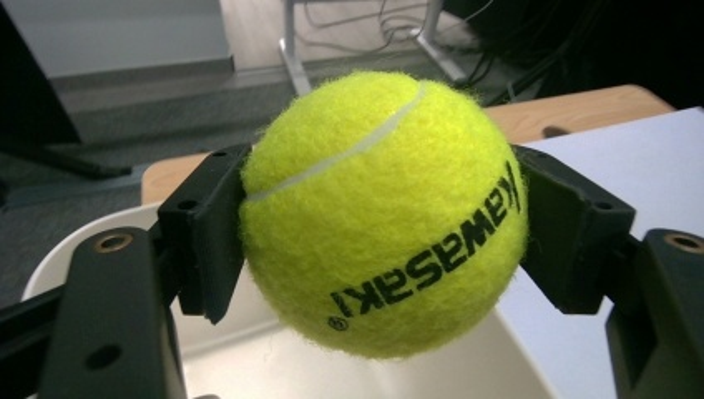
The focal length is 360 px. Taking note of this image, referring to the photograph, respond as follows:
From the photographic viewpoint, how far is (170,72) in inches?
61.88

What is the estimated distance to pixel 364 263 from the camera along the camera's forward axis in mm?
73

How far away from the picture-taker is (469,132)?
79 mm

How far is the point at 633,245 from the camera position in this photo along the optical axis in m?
0.077

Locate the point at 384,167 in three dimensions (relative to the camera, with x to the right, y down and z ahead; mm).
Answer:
(6, -6, 71)

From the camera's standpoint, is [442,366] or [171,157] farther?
[171,157]

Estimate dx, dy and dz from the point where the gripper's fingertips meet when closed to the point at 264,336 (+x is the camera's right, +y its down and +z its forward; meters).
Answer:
(-0.071, 0.109, 0.166)

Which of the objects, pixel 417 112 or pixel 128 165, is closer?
pixel 417 112

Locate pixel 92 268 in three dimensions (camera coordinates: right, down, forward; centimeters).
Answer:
(-4.7, 1.2, 6.4)

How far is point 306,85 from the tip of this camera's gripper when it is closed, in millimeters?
1592

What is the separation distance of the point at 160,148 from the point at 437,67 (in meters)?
1.404

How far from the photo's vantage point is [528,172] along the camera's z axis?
0.308ft

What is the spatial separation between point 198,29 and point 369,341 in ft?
5.629

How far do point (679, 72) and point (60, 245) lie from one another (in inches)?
64.13

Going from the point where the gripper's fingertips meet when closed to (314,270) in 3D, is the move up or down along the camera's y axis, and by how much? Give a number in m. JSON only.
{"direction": "down", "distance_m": 0.020}

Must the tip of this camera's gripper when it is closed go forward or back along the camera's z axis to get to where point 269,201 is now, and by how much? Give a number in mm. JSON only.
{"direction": "back", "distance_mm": 26}

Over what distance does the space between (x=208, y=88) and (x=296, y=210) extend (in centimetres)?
172.1

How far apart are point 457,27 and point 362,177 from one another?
2503 mm

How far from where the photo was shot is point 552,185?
0.086 meters

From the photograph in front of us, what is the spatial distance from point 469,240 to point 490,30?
85.24 inches

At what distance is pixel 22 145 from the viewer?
1066 mm

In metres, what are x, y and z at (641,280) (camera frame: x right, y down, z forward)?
(0.055, 0.015, 0.068)

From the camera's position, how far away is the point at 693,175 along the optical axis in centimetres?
46.2

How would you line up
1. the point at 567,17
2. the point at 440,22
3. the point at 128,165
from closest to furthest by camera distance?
1. the point at 128,165
2. the point at 567,17
3. the point at 440,22

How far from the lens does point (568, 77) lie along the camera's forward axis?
1.456m

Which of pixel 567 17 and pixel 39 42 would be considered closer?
pixel 39 42

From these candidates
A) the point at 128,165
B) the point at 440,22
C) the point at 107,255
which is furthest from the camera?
the point at 440,22
